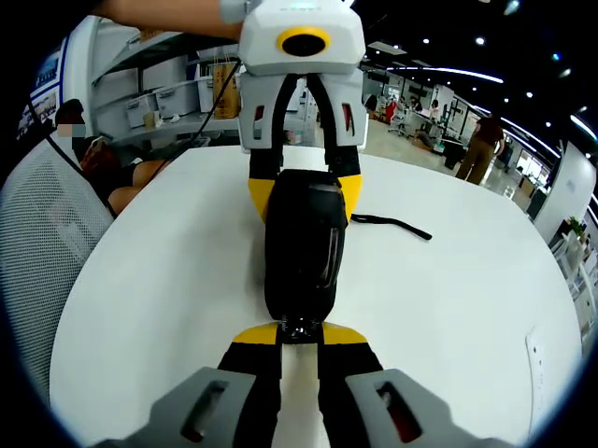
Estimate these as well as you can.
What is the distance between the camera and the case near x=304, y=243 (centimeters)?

10 centimeters

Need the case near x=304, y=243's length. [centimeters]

8 centimeters

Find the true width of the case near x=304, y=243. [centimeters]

4 centimeters

